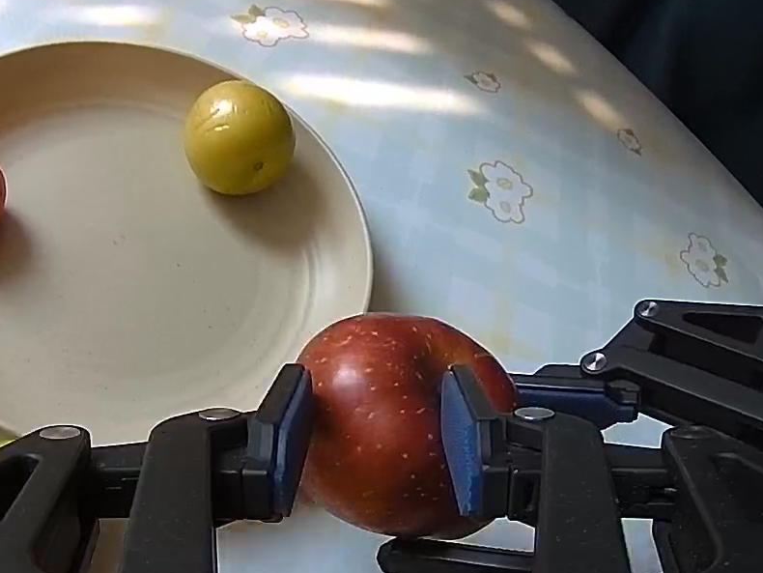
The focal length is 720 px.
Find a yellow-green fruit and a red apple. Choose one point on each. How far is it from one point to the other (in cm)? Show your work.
Yellow-green fruit: pixel (239, 136), depth ~ 28.3 cm
Red apple: pixel (378, 367), depth ~ 15.0 cm
Gap in the image plane ~ 8.3 cm
Depth gap = 28.3 - 15.0 = 13.3 cm
Straight-line distance = sqrt(gap in the image plane**2 + depth gap**2) = sqrt(8.3**2 + 13.3**2) = 15.7 cm
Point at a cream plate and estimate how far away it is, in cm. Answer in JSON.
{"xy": [126, 298], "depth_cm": 25.3}
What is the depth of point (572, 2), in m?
0.640
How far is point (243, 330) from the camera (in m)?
0.264
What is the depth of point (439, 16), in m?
0.499
